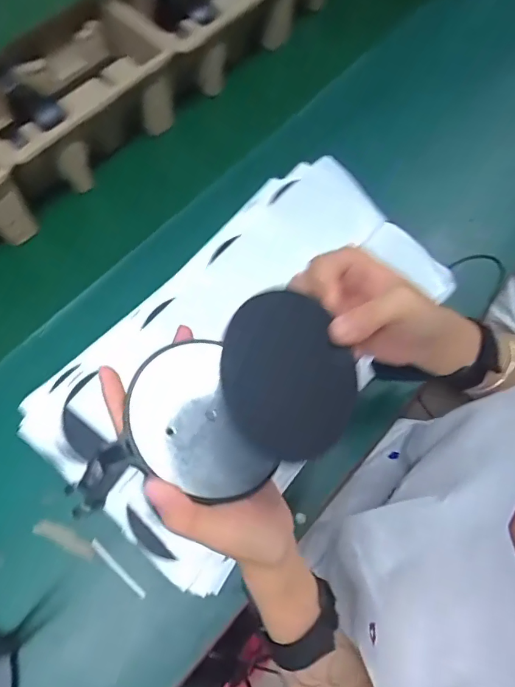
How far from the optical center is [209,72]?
619mm

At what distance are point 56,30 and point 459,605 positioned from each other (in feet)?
2.12

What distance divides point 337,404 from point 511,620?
136 millimetres

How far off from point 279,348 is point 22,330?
520mm

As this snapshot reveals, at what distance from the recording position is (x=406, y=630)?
0.28 metres

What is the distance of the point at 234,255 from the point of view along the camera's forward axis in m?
0.54

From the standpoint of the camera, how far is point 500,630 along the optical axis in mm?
237

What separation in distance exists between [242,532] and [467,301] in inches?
15.41

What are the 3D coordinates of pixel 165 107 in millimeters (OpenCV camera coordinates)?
(-117, -299, 598)

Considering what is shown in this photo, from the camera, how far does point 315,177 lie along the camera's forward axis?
0.55m

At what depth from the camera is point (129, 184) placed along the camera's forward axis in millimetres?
687

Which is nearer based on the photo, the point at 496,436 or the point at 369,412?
the point at 496,436

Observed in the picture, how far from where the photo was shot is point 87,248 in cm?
70.0

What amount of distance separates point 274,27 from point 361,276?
53.5 centimetres

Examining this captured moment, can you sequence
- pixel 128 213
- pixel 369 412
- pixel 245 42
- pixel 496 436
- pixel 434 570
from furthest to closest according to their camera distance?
1. pixel 128 213
2. pixel 245 42
3. pixel 369 412
4. pixel 496 436
5. pixel 434 570

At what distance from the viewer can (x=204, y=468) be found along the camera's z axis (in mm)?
264

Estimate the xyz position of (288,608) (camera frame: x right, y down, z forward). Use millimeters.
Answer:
(20, 167, 297)

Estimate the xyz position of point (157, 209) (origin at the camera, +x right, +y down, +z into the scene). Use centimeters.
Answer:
(-15.4, -20.6, 72.7)

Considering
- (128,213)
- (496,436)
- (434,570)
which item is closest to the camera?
(434,570)

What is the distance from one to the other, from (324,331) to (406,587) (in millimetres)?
172

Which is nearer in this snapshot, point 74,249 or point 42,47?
point 42,47

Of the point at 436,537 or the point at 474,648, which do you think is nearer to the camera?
the point at 474,648

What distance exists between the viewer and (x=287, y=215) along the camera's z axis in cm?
55.0
